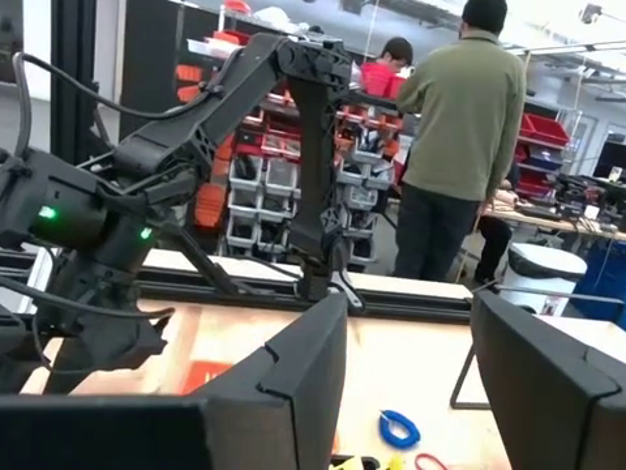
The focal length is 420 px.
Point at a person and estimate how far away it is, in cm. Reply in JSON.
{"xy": [461, 144], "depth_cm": 162.4}
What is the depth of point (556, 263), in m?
2.345
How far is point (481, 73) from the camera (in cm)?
155.9
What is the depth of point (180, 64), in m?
2.402
